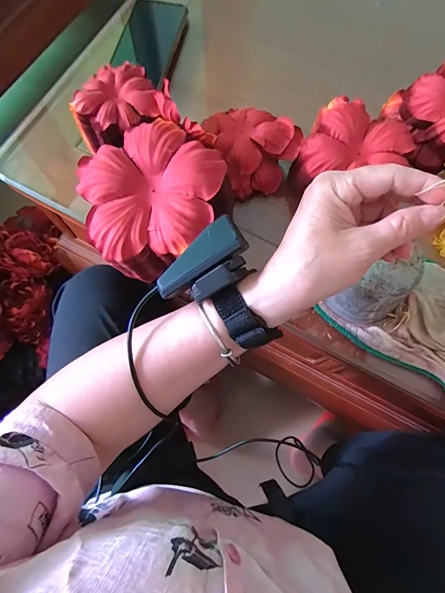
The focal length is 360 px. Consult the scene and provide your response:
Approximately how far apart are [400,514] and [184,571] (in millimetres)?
338

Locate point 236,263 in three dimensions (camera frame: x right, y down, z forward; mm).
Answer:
(10, -23, 246)

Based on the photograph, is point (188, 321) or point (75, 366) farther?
point (75, 366)

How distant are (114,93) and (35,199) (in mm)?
198

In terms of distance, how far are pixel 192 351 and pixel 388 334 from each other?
21.2cm

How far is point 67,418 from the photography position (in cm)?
27.3

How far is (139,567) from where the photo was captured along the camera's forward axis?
0.185 meters

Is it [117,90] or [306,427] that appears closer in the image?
[117,90]

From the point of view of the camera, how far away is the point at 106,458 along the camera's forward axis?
29.9 cm

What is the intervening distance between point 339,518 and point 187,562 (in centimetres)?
31.6

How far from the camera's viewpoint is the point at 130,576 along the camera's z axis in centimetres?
17.9

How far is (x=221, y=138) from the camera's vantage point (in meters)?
0.392

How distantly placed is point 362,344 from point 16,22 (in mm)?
1023

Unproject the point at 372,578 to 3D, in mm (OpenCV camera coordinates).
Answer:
(168, 317, 403)

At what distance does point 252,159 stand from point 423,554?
0.467 metres

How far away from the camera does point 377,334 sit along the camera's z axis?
357 mm

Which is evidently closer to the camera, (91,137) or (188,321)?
(188,321)

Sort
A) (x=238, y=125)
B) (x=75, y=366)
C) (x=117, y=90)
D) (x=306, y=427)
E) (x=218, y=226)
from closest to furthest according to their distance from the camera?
(x=218, y=226) → (x=75, y=366) → (x=117, y=90) → (x=238, y=125) → (x=306, y=427)

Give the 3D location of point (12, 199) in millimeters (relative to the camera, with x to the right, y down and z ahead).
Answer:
(-659, -305, 1124)

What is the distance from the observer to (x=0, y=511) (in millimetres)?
208

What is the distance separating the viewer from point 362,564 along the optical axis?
0.413m

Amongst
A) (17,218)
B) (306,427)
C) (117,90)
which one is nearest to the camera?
(117,90)

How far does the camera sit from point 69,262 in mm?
653
